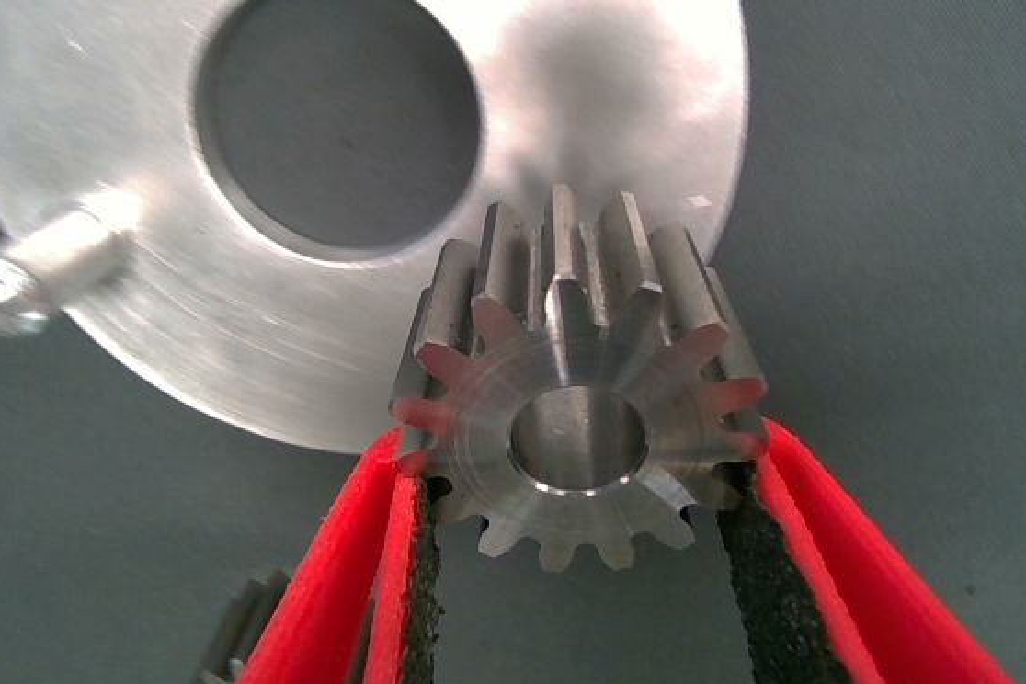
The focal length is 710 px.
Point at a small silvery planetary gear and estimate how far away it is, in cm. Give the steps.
Pixel: (581, 383)
Edges: (401, 458), (731, 313)
Apparent size = √((731 − 401)² + (458 − 313)²) = 360 px
True size ≈ 4.0 cm
Depth = focal length × true size ÷ apparent size = 710 × 4.0 ÷ 360 = 7.9 cm
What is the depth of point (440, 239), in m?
0.13
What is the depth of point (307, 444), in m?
0.15
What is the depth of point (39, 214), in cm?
13.0
